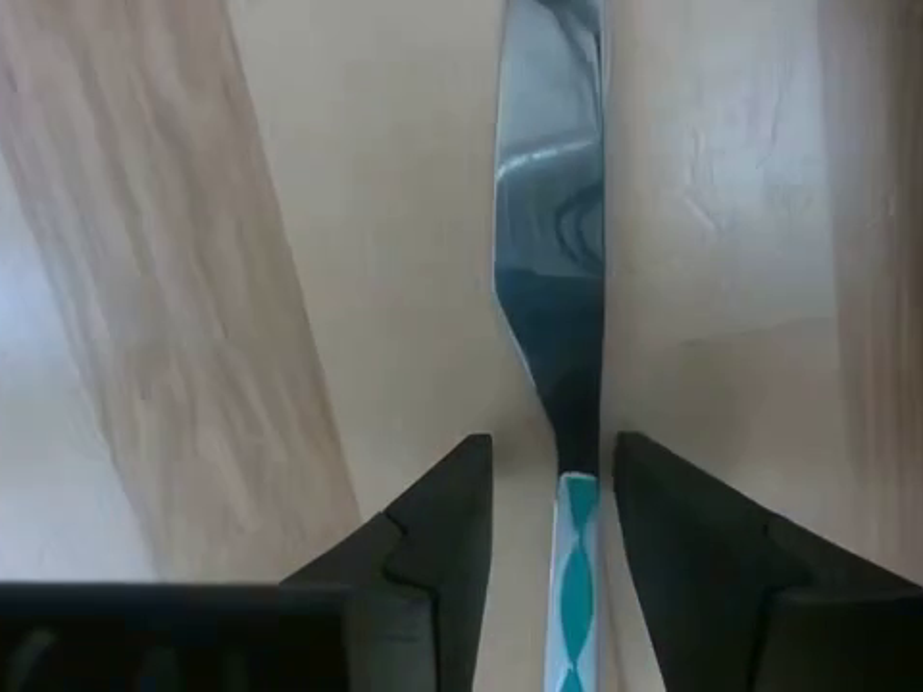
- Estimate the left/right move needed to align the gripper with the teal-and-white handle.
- I'd say 4 millimeters to the right.
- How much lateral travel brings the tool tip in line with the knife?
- Probably 2 millimeters to the left.
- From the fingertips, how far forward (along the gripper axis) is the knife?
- Estimated 8 millimeters.
